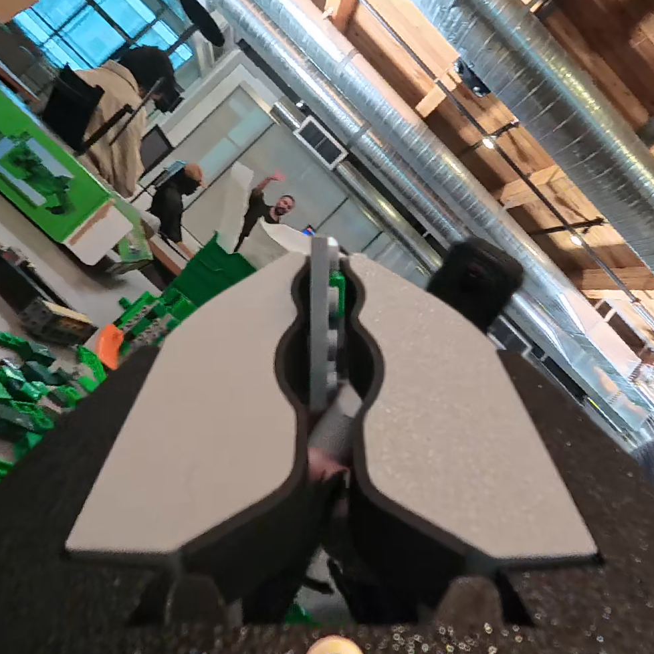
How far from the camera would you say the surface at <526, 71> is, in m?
About 2.76 m
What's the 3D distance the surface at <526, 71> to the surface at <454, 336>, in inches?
About 124 in
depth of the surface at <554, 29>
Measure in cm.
About 342 cm
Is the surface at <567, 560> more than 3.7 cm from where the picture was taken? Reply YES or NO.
YES
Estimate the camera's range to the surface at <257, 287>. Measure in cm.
About 11 cm
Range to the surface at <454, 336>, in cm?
About 10 cm
